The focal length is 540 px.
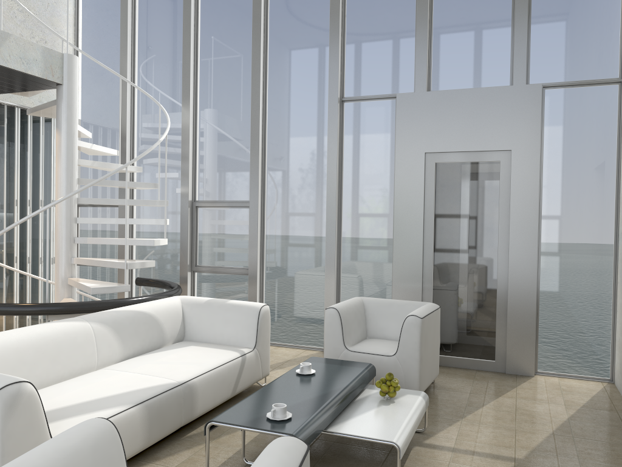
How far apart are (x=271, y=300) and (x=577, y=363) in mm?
3141

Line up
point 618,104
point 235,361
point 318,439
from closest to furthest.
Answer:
point 318,439
point 235,361
point 618,104

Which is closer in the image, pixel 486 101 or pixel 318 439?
pixel 318 439

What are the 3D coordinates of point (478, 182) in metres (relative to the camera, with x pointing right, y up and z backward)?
(1.61, 0.49, -5.17)

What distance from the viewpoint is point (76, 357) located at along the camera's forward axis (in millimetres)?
3469

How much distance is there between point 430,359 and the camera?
4.35m

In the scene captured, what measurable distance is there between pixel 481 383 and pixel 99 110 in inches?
219

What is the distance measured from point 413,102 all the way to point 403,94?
0.44 ft

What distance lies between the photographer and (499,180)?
511 cm

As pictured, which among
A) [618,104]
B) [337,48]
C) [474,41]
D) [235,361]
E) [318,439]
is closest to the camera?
[318,439]

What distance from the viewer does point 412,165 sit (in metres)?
5.37

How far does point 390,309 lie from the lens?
15.6 ft

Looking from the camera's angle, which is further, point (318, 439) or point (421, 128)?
point (421, 128)

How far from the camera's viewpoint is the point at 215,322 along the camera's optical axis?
451cm

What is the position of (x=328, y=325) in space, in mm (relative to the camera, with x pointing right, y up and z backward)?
(142, -755, -4418)

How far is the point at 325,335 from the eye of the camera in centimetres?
444

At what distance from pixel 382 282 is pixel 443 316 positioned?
707mm

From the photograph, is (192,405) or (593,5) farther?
(593,5)

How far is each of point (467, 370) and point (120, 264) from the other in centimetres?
341

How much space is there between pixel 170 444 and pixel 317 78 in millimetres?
4008

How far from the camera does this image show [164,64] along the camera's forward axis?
6.56m

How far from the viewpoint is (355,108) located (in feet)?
18.7

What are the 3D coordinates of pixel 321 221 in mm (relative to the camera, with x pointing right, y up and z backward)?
(109, 129, -5853)
